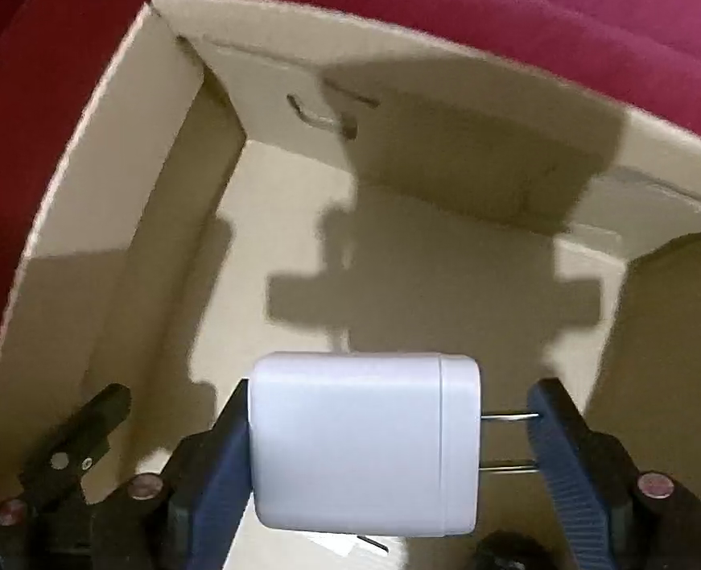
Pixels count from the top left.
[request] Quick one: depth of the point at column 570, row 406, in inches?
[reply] About 3.9 inches
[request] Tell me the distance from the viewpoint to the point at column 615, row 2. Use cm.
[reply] About 22.9 centimeters
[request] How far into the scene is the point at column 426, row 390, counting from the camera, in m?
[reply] About 0.099 meters
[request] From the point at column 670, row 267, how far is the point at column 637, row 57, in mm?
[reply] About 147 millimeters
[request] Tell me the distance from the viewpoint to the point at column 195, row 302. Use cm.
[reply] About 23.9 centimeters
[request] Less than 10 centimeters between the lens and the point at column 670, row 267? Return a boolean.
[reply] False
